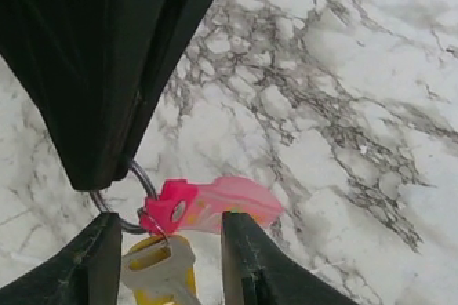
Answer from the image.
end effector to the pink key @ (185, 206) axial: 0.7 in
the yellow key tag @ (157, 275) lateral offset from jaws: left by 0.2 in
